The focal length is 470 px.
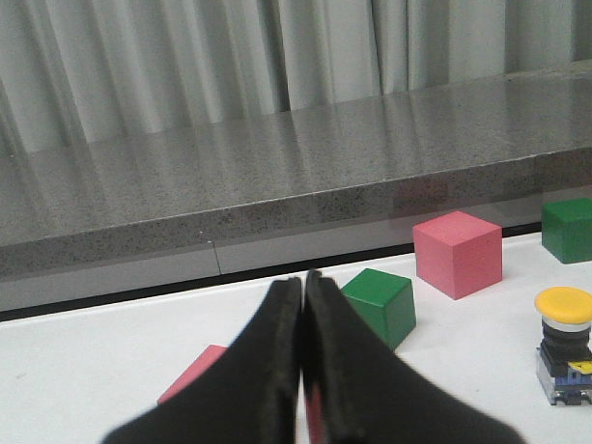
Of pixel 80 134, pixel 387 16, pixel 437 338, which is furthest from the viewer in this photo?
pixel 80 134

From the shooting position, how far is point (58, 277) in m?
0.577

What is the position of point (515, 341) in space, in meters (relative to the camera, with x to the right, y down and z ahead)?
(0.184, 0.100, 0.403)

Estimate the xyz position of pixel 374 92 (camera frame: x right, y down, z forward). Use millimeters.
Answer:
(188, -312, 1123)

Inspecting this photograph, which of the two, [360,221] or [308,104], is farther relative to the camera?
[308,104]

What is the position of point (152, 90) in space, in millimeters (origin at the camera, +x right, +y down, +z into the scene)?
(-337, -310, 1107)

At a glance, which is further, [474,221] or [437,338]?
[474,221]

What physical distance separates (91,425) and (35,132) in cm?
93.4

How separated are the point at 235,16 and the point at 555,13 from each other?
0.755 meters

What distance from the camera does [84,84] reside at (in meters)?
1.103

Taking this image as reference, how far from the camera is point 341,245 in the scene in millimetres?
574

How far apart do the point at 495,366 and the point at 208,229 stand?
32.5 cm

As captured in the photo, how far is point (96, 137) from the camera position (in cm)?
114.2

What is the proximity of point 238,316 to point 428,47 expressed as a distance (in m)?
0.875

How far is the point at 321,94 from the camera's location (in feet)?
3.785

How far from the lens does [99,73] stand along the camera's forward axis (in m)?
1.117

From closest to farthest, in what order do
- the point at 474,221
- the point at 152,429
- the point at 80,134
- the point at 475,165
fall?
the point at 152,429 < the point at 474,221 < the point at 475,165 < the point at 80,134

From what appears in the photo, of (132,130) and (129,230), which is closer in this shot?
(129,230)

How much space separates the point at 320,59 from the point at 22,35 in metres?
0.682

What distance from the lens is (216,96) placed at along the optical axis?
112.3cm

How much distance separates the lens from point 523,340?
40.2 centimetres

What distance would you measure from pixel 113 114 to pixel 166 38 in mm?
226

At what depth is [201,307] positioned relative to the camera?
21.12 inches
